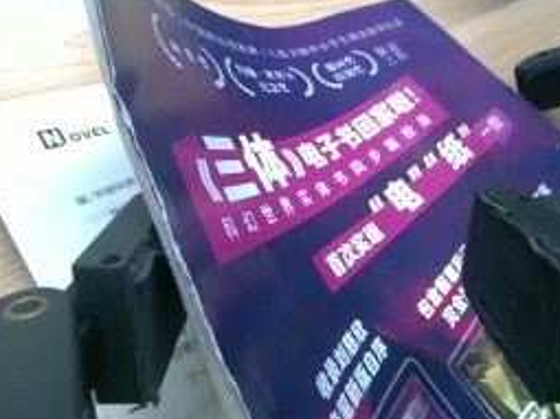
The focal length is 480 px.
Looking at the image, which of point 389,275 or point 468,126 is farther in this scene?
point 468,126

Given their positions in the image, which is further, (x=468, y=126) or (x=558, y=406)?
(x=468, y=126)

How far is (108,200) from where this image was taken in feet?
0.446

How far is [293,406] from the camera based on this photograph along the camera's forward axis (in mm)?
102

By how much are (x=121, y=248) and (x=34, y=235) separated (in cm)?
6.3

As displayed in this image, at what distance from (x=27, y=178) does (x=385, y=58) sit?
0.426ft

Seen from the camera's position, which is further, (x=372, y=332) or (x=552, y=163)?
(x=552, y=163)

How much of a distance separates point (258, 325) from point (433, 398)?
0.045 meters

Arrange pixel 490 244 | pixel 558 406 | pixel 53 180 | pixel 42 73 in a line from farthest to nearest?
pixel 42 73 → pixel 53 180 → pixel 558 406 → pixel 490 244

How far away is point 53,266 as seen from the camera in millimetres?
122

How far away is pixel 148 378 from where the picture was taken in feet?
0.253

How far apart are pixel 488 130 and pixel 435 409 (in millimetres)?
105

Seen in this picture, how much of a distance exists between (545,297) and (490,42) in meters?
0.182

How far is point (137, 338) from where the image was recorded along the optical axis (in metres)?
0.074

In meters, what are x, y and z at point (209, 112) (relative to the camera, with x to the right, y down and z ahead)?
(-0.020, -0.028, 0.140)

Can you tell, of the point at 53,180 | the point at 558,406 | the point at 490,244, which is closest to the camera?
the point at 490,244

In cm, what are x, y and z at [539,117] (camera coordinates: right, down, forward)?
(10.1, -3.6, 18.2)

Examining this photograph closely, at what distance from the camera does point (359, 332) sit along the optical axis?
0.382 feet

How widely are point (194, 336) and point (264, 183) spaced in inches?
1.81

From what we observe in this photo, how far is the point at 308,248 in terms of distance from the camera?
12.7cm

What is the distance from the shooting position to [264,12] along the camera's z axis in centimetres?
19.9

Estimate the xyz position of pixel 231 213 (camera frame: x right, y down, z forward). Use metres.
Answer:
(-0.012, 0.001, 0.124)

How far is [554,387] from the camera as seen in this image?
7.3 cm
